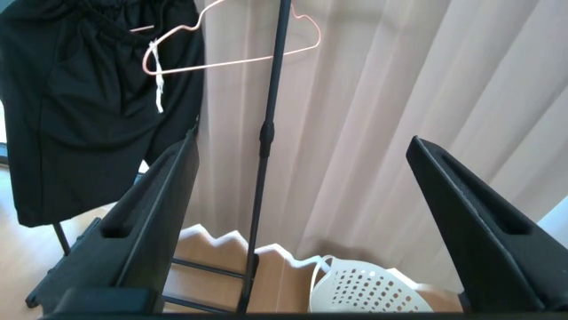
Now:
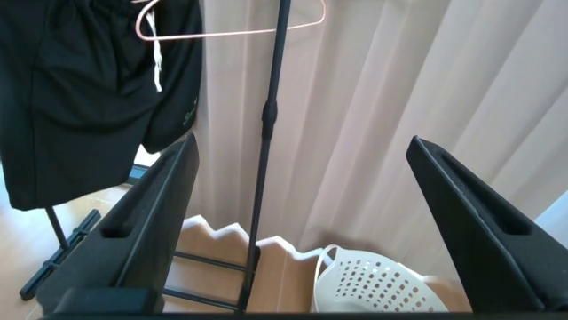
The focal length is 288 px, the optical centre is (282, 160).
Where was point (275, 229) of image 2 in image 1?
[274, 237]
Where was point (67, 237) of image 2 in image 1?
[71, 245]
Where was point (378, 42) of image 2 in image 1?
[372, 62]
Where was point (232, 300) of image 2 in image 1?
[231, 308]
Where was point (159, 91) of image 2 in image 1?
[160, 111]
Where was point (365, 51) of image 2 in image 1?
[359, 70]
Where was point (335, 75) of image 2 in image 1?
[331, 92]
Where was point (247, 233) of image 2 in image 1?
[246, 240]
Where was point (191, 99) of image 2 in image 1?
[192, 117]
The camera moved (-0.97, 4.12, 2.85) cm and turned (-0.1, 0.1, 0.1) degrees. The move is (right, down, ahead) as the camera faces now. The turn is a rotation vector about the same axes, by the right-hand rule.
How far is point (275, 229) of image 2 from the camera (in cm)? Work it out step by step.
Match in image 1: (274, 237)
Lens distortion: small
Without the rotation = (274, 237) rotated by (0.1, -0.1, -0.1) degrees = (274, 236)
Shift in y = 236 - 229 = 7 px, too small to triangulate
Estimated depth ≈ 136.5 cm
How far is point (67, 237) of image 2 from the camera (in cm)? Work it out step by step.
Match in image 1: (71, 245)
Lens distortion: small
Without the rotation = (71, 245) rotated by (0.1, -0.1, -0.1) degrees = (70, 245)
Shift in y = 245 - 237 = 8 px, too small to triangulate
Estimated depth ≈ 121.7 cm
